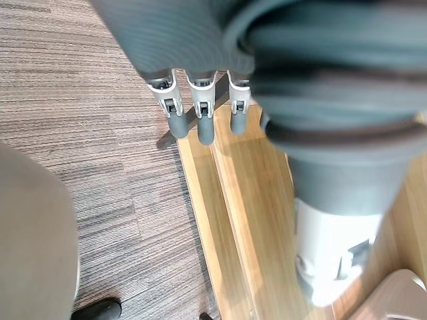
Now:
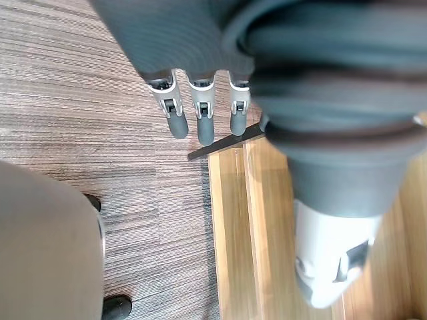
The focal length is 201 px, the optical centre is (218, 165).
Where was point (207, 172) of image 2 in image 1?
[180, 158]
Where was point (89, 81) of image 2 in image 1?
[28, 78]
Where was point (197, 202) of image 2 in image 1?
[175, 191]
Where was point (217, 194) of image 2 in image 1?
[194, 181]
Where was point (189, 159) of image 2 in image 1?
[158, 148]
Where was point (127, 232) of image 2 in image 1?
[103, 233]
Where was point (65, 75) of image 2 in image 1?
[0, 74]
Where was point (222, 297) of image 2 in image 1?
[216, 282]
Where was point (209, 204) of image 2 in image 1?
[188, 191]
